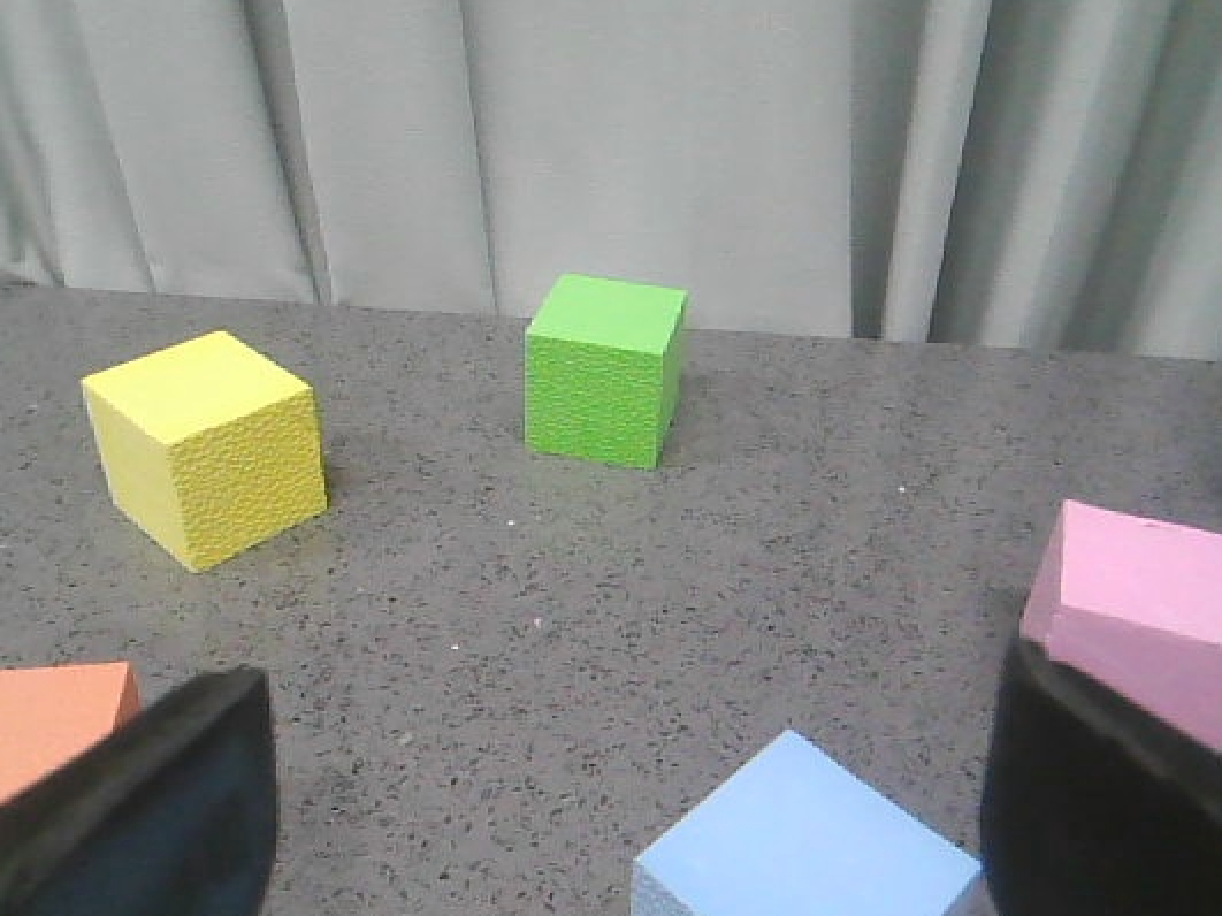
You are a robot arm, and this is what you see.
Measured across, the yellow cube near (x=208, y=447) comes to 88 mm.
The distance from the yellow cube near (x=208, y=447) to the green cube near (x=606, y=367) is 162 mm.
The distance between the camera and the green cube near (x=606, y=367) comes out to 478 mm.
